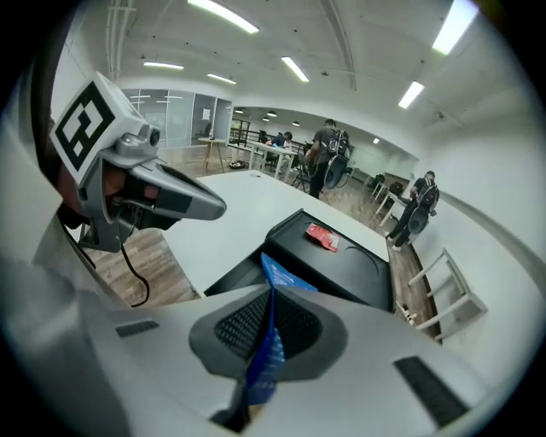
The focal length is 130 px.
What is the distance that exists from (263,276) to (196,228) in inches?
7.59

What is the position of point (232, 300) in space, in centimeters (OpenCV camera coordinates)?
(-2.8, 5.2, 7.5)

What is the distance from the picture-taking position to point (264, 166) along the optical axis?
10.880ft

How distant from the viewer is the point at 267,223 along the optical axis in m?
0.367

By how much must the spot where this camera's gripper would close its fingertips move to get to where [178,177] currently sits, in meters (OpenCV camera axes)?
(-0.110, -0.108, 0.026)

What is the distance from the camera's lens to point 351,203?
10.366 ft

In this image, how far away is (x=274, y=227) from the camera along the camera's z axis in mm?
218

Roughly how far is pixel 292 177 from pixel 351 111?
9.422 ft

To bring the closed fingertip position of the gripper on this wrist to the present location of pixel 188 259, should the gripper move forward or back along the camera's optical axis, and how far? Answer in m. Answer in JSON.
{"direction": "forward", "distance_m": 0.106}

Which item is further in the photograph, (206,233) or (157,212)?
(206,233)

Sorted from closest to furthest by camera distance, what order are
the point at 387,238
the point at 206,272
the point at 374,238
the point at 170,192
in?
the point at 170,192 < the point at 206,272 < the point at 374,238 < the point at 387,238

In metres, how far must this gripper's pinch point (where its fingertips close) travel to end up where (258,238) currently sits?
0.206

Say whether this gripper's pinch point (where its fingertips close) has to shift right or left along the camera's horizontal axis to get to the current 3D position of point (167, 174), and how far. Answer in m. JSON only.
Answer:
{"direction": "left", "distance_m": 0.097}

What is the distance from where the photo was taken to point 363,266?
210mm

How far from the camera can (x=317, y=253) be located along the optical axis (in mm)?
210

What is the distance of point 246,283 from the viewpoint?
204mm

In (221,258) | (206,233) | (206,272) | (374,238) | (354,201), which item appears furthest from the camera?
(354,201)

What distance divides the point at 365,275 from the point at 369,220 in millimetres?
3175

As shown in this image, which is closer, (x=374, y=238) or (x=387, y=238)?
(x=374, y=238)

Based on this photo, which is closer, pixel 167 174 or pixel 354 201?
pixel 167 174

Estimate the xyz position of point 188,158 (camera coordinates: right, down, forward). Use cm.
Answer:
(-254.6, -189.4, 321.2)

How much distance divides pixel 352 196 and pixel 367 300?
4.340 meters

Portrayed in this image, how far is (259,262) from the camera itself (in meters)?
0.241

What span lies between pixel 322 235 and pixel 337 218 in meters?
0.310

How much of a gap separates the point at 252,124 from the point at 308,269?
243.62 inches

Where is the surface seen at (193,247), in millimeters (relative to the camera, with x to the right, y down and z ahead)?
(-167, 52, 238)

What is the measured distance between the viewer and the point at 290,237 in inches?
8.90
